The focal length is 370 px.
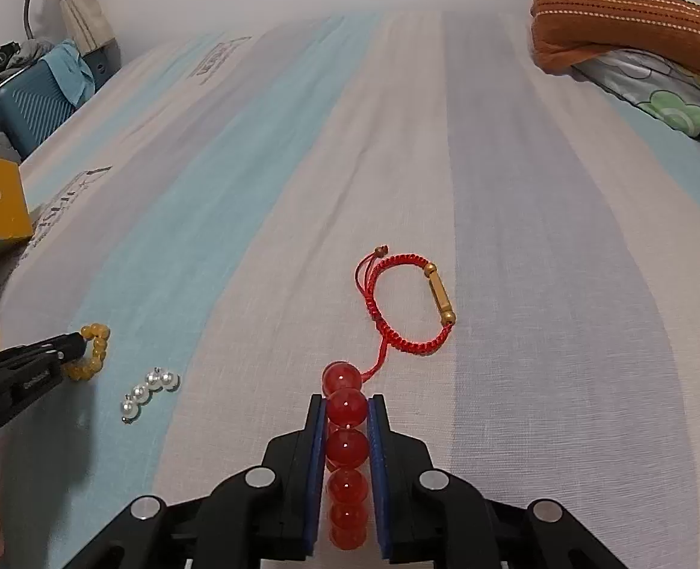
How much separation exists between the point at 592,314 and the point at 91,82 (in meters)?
1.390

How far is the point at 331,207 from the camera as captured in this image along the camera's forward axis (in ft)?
0.951

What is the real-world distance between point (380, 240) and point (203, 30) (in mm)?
1091

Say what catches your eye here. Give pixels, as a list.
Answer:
- red cord bracelet (413, 304)
- red bead bracelet (345, 448)

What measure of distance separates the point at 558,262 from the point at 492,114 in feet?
0.879

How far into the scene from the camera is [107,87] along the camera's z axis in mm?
800

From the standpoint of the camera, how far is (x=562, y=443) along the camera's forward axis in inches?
5.74

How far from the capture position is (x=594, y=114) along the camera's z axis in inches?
16.07

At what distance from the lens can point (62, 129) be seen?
67.3 cm

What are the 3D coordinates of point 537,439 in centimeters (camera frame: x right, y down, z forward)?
(9.1, 7.2, 15.0)

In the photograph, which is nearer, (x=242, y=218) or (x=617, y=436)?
(x=617, y=436)

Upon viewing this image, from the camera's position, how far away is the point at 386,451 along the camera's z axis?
0.084 metres

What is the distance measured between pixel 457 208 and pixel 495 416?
0.165m

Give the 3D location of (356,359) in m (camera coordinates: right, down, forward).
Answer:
(0.003, 0.039, 0.192)

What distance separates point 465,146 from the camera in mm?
345

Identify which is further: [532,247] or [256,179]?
[256,179]

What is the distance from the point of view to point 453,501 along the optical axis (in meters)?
0.063

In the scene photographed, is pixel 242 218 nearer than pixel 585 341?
No
